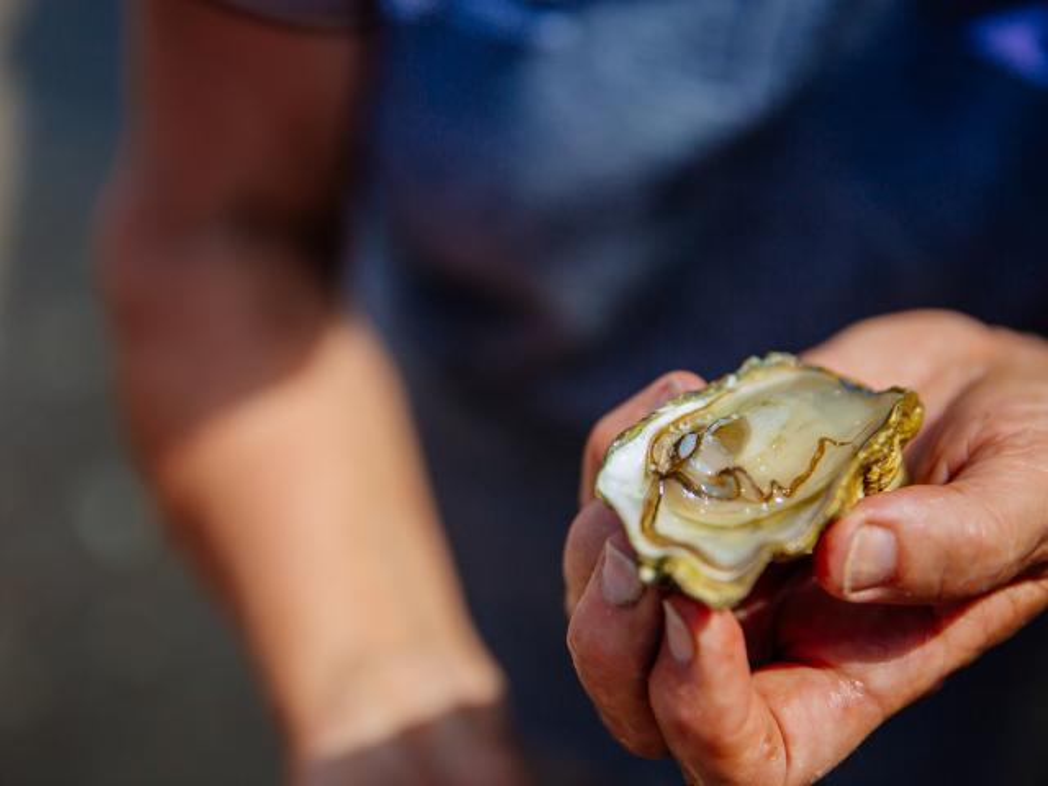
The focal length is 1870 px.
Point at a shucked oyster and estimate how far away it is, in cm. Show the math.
Pixel: (750, 472)
Edges: (626, 528), (914, 397)
Span in pixels = √((914 − 626)² + (528 − 397)²) = 316 px
Physical span ≈ 7.6 cm
Depth = focal length × physical span / span in pixels = 1870 × 7.6 / 316 = 45.0 cm
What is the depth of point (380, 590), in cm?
59.8
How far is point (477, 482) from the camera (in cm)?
65.6
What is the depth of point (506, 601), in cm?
67.3
